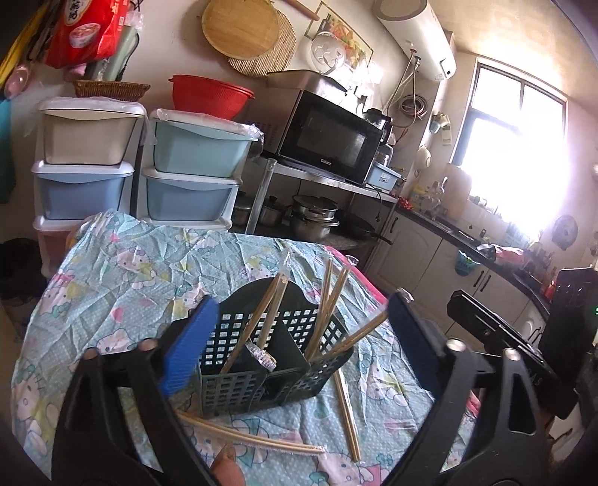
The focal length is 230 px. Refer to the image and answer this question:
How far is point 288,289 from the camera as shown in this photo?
0.248 m

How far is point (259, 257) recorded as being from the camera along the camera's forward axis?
569 mm

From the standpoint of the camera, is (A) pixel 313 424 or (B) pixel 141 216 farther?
(B) pixel 141 216

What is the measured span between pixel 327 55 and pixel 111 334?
138.7 centimetres

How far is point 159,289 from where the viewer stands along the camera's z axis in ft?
1.136

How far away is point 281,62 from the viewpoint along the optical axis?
84.8 centimetres

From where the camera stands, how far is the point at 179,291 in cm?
36.4

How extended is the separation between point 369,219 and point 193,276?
1.493 metres

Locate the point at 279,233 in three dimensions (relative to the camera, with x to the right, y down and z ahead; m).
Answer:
(-0.092, -0.027, 1.117)

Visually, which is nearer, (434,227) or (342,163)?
(342,163)

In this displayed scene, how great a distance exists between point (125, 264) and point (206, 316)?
0.394 metres

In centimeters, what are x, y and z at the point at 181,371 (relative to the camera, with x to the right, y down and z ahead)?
(-4.4, 5.0, 6.8)

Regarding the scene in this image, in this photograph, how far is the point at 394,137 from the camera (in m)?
1.482

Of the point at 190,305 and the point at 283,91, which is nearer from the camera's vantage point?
the point at 190,305

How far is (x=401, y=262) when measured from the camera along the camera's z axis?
5.123 feet

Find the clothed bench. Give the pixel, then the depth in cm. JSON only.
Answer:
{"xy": [123, 284], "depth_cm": 31.1}

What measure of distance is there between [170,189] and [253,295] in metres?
0.516

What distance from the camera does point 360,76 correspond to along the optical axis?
122.5cm
